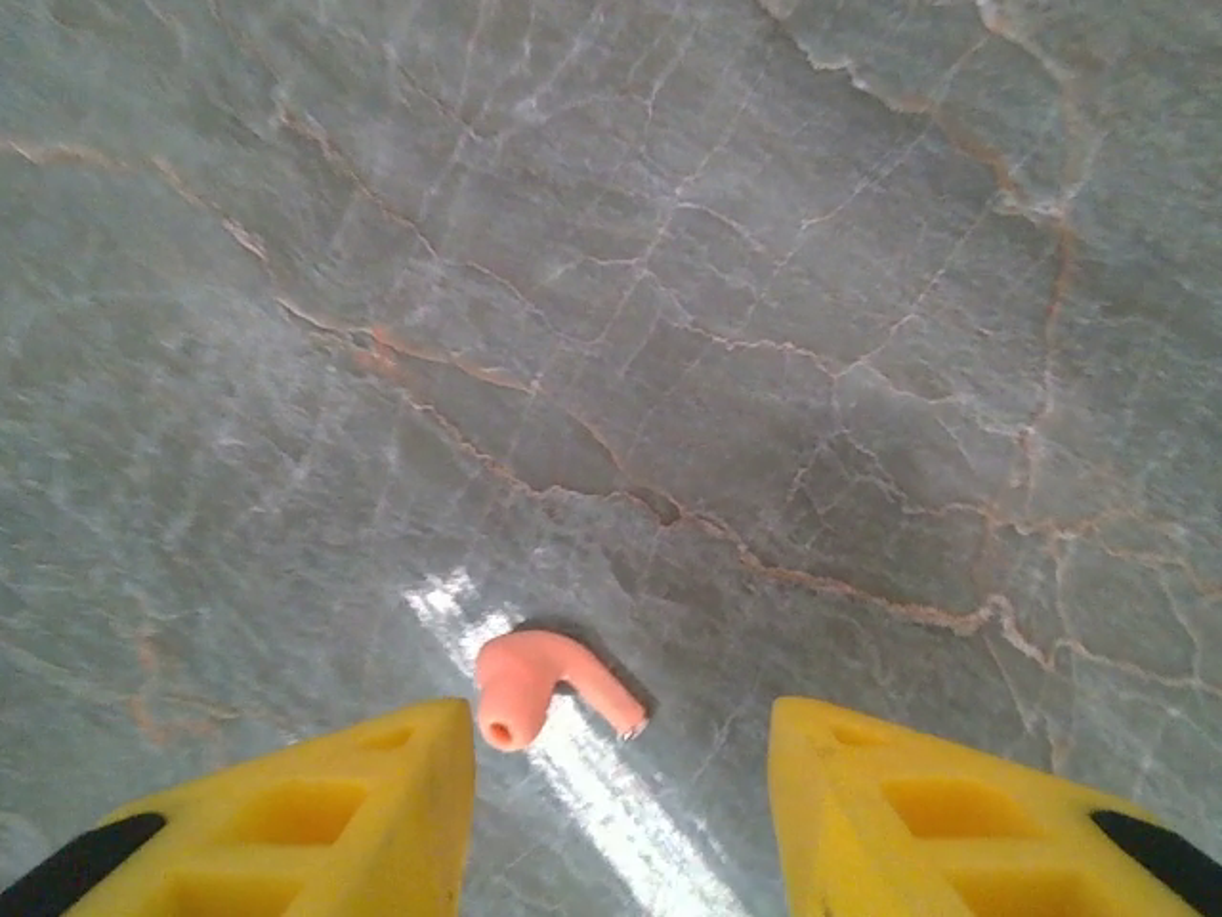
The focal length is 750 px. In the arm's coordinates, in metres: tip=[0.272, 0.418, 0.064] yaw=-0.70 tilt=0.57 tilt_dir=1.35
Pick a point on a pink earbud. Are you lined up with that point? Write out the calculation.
Pink earbud: pixel (541, 688)
Going straight down, the gripper lands at: (688, 657)
Gap right in the picture ~ -0.025 m
Gap up in the picture ~ -0.005 m
Picture right, in the arm's axes = (cos(yaw), sin(yaw)) = (cos(-0.70), sin(-0.70)) = (0.765, -0.644)
Picture up, in the arm's axes = (-sin(yaw), cos(yaw)) = (0.644, 0.765)
Move = gap right * picture right + gap up * picture up = -0.025 * (0.765, -0.644) + (-0.005) * (0.644, 0.765) = (-0.022, 0.012) m
Target = tip + move = (0.272, 0.418) + (-0.022, 0.012) = (0.250, 0.430) m
Distance to move = sqrt((-0.022)**2 + 0.012**2) = 0.025 m
Lined up (within 0.02 m)? 0.025 >= 0.02, so no
